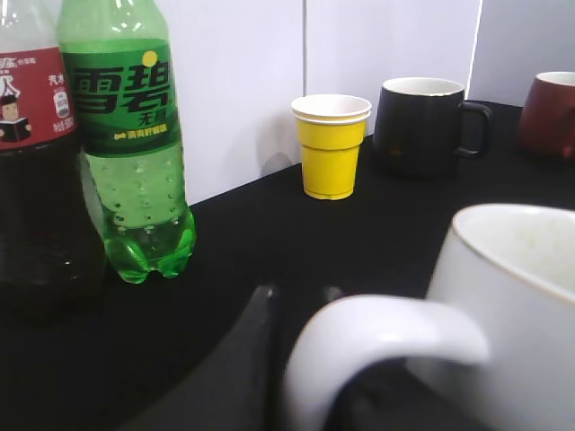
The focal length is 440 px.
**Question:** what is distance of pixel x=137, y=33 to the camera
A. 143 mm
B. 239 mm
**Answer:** B.

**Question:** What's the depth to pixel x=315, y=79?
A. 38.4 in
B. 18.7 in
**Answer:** B.

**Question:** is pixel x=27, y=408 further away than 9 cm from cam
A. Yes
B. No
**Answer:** A.

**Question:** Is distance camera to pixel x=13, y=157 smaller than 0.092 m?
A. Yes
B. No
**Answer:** B.

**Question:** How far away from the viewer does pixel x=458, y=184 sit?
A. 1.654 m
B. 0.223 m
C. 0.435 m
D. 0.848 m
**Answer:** C.

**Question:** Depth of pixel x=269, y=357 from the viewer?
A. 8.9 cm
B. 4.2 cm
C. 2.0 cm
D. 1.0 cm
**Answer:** A.

